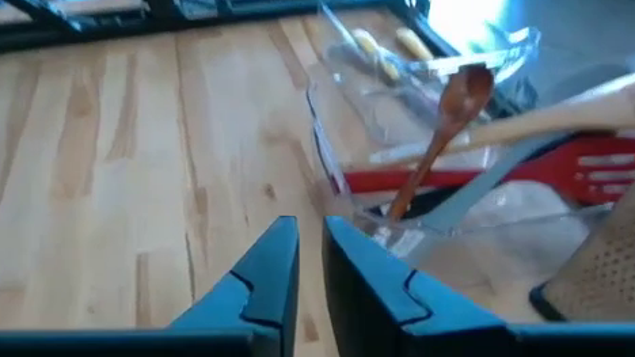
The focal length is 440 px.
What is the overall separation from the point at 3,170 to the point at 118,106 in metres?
0.145

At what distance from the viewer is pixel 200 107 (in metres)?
0.519

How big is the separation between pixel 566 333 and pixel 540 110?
1.214 feet

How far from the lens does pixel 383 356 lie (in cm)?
7.0

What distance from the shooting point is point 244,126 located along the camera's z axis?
19.53 inches

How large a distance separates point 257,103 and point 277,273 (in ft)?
1.551

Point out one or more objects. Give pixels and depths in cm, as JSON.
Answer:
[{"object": "wooden spoon", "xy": [453, 126], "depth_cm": 39.2}, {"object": "red slotted spatula", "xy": [584, 174], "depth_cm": 35.6}, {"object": "wooden spatula", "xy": [604, 101], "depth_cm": 34.2}]

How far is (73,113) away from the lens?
0.504m

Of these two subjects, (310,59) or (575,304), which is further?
(310,59)

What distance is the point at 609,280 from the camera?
29.8 cm

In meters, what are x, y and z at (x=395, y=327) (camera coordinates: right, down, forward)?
(0.011, 0.021, 0.065)

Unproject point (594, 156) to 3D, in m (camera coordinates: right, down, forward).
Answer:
(0.211, -0.017, 0.356)

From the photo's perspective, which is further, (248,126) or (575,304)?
(248,126)

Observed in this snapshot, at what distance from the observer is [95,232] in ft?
1.249

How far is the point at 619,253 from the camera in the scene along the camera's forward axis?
0.288m

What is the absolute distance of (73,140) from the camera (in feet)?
1.532

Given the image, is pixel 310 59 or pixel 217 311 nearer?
pixel 217 311

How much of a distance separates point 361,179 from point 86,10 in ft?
1.812
